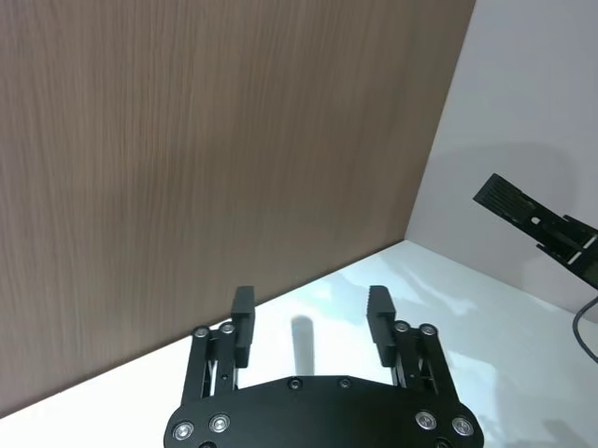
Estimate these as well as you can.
Question: What's the camera depth reading for the spot at pixel (338, 410)? Report lengths in centimetres. Answer in JSON.
Answer: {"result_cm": 12.7}

Question: How far away from the viewer does the spot at pixel (420, 62) sit? Report lengths in centimetres. Answer in JSON.
Answer: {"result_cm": 57.2}

Question: does the camera sit more than 40 centimetres from the spot at pixel (286, 270)
Answer in JSON.
Answer: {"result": true}

Question: quick q: the spot at pixel (577, 242) under 50 centimetres from the cam? Answer in JSON.
Answer: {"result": true}

Question: How far does the camera sit from the spot at pixel (551, 379)? Report lengths in centimetres. Answer in JSON.
Answer: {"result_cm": 47.9}

Question: Give the depth of the spot at pixel (130, 386) relative to the camera. Report lengths in centimetres. Answer in JSON.
Answer: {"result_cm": 34.6}

Question: distance camera the spot at pixel (345, 300)
Report lengths in centimetres. Answer in JSON.
Answer: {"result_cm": 55.8}

